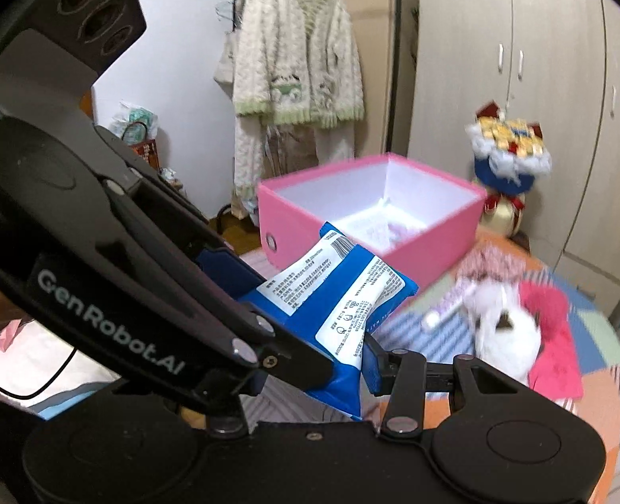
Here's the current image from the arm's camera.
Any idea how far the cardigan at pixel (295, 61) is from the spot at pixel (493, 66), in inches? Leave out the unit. 28.1
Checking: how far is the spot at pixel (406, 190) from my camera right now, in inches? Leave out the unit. 20.8
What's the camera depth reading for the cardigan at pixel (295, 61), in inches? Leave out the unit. 37.0
